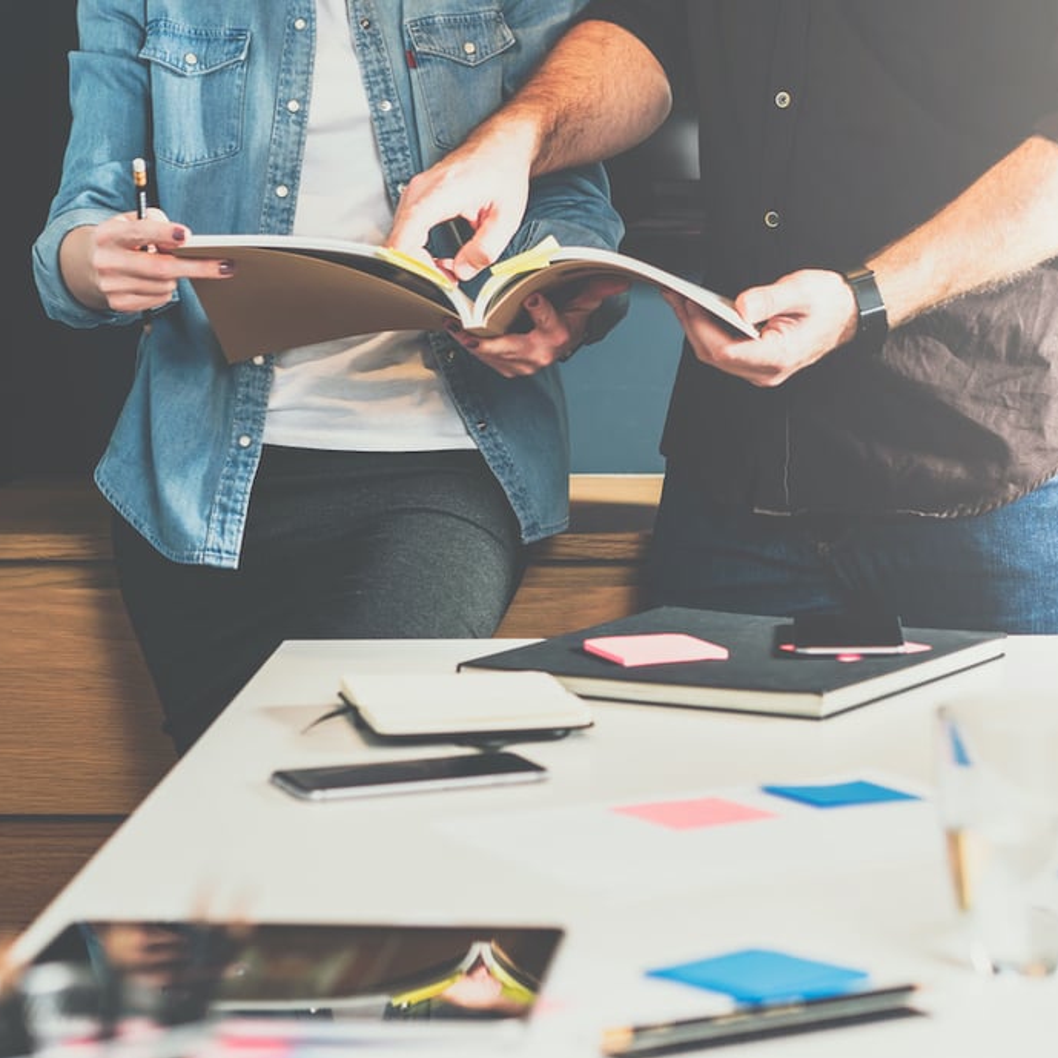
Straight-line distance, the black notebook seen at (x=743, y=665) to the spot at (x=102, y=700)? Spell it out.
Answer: Ninety-seven centimetres.
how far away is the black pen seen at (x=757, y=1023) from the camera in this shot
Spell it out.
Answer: One hundred twelve centimetres.
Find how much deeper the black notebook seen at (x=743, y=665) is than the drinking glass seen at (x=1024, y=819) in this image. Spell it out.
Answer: Forty-six centimetres.
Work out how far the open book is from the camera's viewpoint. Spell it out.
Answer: One hundred ninety-three centimetres.
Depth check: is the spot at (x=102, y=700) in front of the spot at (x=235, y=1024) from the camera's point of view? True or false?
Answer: False.
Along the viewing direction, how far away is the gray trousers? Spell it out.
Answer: Two hundred eighteen centimetres.
